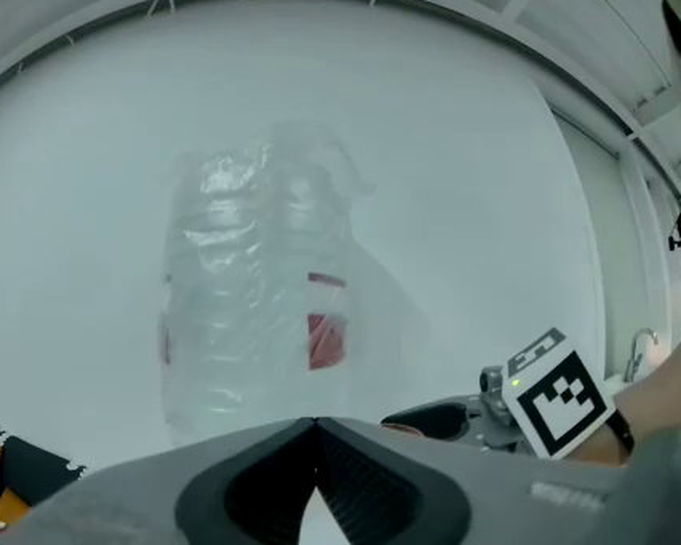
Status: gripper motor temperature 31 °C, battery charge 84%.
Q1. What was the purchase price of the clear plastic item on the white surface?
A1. The price of the plastic item cannot be determined from the photo.

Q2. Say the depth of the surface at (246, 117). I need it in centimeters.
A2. ~62.8 centimeters.

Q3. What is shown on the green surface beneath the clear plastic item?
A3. The surface is white, not green.

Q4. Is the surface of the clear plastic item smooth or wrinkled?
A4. Wrinkled

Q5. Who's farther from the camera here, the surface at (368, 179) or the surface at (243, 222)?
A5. The surface at (368, 179).

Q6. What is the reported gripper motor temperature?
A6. It is 31 °C.

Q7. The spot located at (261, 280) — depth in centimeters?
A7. ~21.4 centimeters.

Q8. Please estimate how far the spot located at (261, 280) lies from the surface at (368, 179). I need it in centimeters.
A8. ~53.8 centimeters.

